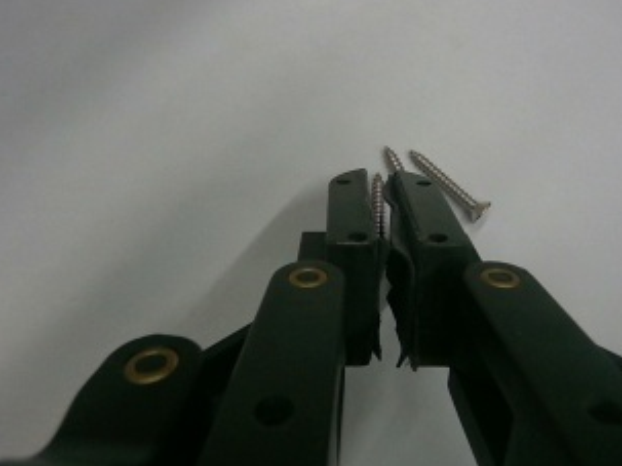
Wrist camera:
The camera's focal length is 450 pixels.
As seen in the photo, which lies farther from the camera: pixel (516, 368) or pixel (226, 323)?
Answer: pixel (226, 323)
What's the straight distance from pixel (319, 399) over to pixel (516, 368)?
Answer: 0.025 m
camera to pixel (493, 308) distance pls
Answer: 0.065 m
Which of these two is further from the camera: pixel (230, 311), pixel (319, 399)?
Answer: pixel (230, 311)
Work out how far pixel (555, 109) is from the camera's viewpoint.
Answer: 0.125 m
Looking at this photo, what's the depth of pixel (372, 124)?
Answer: 0.117 m
